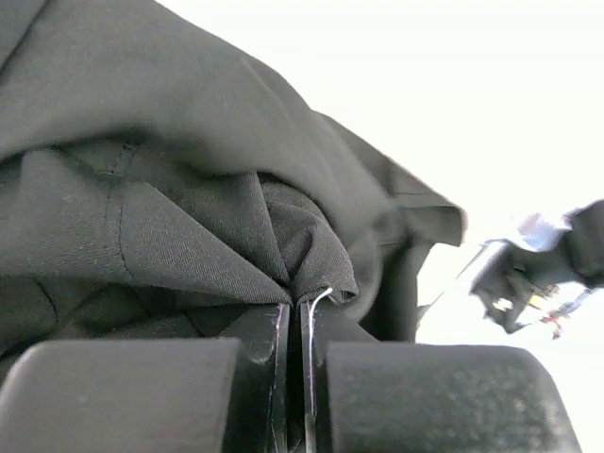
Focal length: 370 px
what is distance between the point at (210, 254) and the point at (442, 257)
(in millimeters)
~352 millimeters
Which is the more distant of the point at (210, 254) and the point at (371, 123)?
The point at (371, 123), it's more distant.
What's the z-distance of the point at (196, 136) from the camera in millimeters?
I'd say 121 millimeters.
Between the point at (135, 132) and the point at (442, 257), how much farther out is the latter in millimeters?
Depth difference is 296 millimeters.
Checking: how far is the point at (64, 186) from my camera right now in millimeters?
The depth is 107 millimeters.
